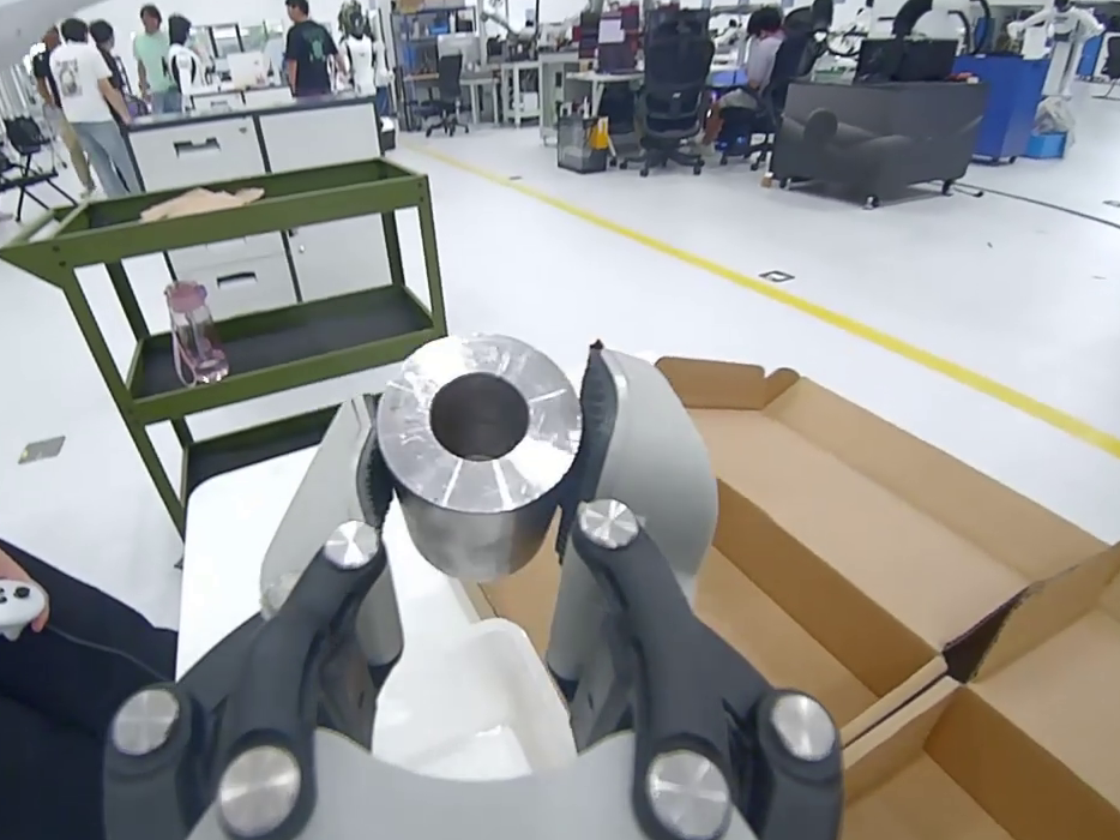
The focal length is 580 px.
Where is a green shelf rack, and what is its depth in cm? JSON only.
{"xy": [308, 198], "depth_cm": 98.2}
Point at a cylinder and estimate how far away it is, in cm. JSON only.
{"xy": [489, 485], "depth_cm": 10.6}
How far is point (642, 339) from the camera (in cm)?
202.2
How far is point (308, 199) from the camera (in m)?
0.982
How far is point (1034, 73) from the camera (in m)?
3.054
